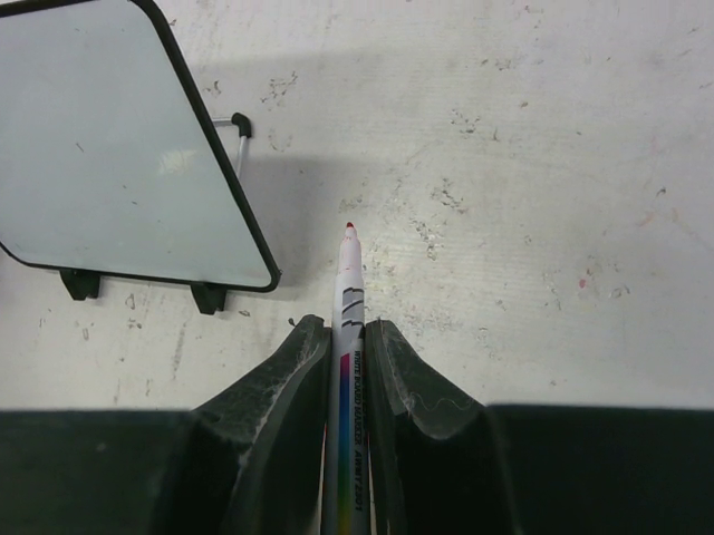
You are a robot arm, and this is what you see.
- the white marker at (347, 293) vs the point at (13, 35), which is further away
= point at (13, 35)
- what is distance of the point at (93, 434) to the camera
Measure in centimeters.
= 3.1
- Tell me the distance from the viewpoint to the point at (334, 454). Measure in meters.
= 0.111
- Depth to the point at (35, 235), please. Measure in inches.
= 16.2
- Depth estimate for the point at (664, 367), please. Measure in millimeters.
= 288
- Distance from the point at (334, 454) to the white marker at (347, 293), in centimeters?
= 5.3
